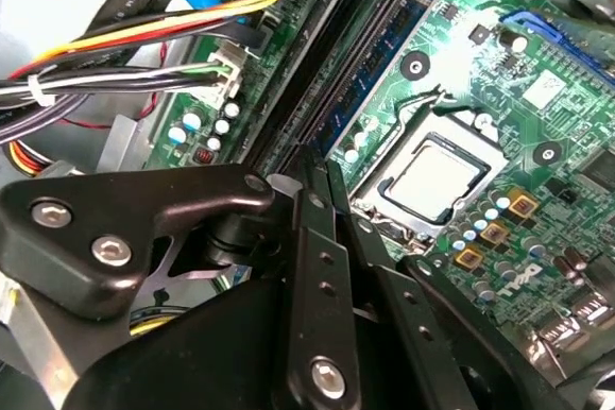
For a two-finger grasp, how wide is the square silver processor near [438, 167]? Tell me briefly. roughly 5.5 cm
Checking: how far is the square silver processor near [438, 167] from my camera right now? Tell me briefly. Maybe 18.9 cm.
